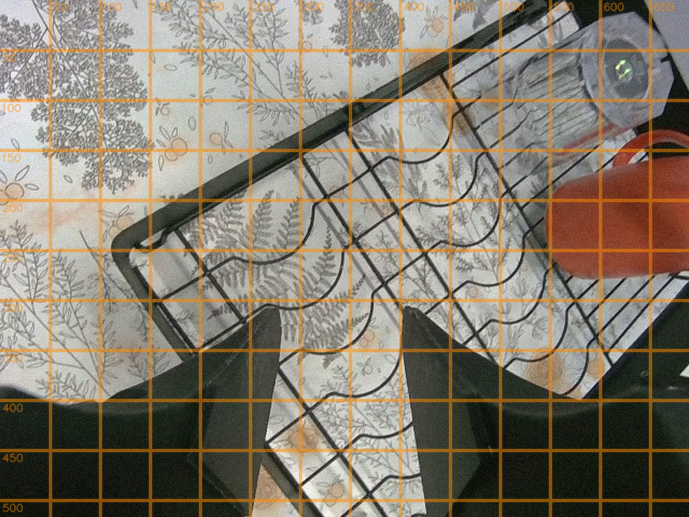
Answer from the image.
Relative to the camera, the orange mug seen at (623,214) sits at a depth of 26.9 cm.
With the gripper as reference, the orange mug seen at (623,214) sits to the right.
